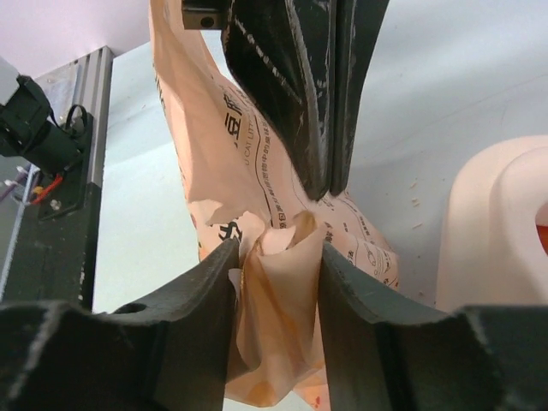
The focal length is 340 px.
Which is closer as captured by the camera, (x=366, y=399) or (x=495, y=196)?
(x=366, y=399)

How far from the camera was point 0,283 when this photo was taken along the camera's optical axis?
0.43 m

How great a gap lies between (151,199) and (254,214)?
1.100ft

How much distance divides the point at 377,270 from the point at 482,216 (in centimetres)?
6.6

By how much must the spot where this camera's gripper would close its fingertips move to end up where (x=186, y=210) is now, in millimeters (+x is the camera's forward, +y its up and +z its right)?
(256, 14, -110)

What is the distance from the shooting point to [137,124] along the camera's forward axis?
1.717 ft

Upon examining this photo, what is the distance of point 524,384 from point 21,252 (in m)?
0.56

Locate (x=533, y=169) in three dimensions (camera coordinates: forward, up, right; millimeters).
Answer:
(180, 21, 139)

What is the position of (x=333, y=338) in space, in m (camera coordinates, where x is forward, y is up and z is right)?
(0.099, -0.039, 0.017)

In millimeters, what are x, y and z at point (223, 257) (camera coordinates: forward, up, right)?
(117, -17, -19)

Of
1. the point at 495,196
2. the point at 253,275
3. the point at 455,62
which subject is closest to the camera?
the point at 253,275

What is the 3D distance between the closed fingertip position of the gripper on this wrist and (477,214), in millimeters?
123

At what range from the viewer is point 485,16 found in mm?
418

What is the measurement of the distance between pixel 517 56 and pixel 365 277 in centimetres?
41.5

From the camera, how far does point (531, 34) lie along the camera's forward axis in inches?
15.06

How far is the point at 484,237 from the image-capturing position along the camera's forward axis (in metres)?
0.18

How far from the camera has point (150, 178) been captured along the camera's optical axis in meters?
0.45

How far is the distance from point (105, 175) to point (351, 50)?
18.29 inches

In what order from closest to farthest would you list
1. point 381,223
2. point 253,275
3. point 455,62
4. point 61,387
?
point 61,387 < point 253,275 < point 381,223 < point 455,62

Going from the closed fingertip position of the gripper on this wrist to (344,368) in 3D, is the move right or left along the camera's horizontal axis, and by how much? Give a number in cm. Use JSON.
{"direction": "right", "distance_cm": 1.8}

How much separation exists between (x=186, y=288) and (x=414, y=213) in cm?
27.7

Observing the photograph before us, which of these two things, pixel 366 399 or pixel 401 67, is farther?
pixel 401 67

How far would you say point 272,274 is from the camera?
11.9 cm

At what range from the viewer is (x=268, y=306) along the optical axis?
0.406ft

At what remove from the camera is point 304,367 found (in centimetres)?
13.5

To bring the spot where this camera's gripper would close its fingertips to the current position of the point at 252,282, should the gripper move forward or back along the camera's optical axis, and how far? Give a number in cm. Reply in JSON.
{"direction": "back", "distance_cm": 2.8}

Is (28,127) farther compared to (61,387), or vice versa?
(28,127)
